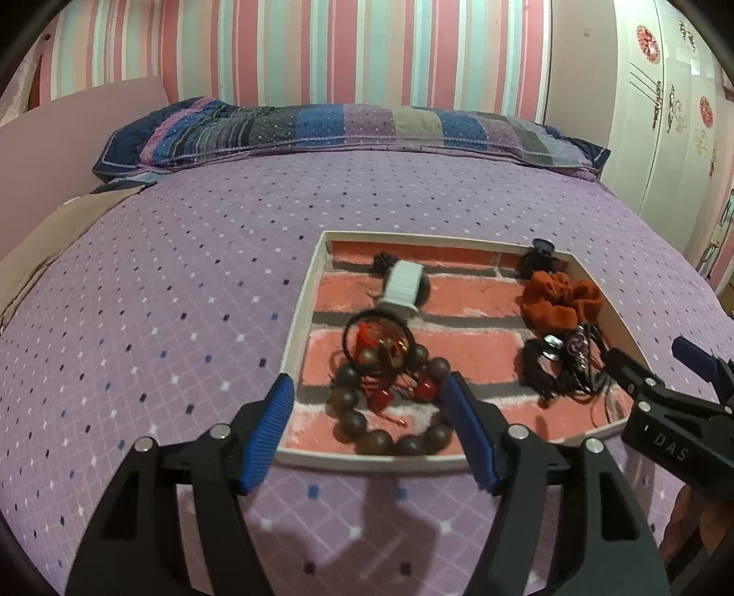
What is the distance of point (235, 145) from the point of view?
2.556 ft

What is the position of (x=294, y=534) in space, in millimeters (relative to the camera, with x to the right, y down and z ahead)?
(-42, 135, 117)

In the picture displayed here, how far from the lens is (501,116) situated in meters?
1.053

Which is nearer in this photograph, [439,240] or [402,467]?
[402,467]

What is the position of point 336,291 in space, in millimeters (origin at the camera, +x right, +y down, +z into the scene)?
(-31, -9, 280)

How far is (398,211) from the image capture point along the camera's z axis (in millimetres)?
431

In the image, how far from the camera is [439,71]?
1095mm

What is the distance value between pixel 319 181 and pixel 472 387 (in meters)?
0.516

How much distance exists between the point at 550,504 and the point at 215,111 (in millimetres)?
1630

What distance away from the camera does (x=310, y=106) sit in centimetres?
103.0

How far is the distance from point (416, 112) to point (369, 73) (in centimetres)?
62.4

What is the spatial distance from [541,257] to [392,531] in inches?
12.12

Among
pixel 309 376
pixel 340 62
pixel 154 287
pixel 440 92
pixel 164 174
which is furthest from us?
pixel 440 92

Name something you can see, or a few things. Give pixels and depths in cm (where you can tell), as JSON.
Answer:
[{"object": "black ring charm", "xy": [378, 337]}, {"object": "striped pillow", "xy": [344, 128], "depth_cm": 78.8}, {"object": "orange scrunchie", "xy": [559, 300], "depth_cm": 24.3}, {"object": "white-rimmed tray", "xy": [293, 330], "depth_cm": 19.7}, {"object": "purple dotted bedspread", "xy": [160, 298], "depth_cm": 27.2}, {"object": "white-strap watch", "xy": [404, 286], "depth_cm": 19.9}]

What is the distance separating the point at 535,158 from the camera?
843 mm

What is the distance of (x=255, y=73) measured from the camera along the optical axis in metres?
1.068

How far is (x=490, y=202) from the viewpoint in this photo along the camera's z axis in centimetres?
49.2

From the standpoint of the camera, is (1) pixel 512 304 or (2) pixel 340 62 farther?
(2) pixel 340 62
